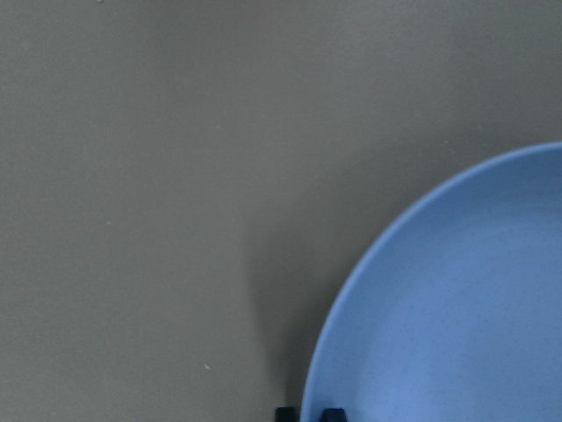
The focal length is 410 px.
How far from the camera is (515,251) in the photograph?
0.164m

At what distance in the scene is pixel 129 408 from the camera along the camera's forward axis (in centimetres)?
14.9

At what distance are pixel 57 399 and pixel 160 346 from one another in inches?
1.56

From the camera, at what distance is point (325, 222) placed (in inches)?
6.39

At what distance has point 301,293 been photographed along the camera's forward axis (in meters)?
0.160

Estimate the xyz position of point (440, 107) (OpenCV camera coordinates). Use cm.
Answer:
(6.7, -4.4, 17.1)

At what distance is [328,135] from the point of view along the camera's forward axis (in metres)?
0.164

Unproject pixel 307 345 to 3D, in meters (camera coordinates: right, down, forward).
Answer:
(0.010, 0.052, 0.160)

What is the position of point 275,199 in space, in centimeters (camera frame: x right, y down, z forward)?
(-0.2, -0.6, 16.0)

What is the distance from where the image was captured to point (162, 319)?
0.152 metres

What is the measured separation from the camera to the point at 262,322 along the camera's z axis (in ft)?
0.516

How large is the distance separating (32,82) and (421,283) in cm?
16.3

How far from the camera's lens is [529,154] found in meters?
0.148

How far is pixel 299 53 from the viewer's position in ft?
0.534

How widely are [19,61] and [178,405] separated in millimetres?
139

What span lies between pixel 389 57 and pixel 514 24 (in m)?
0.061

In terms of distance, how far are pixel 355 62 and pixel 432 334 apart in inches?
4.44

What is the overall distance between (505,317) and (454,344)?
0.94 inches
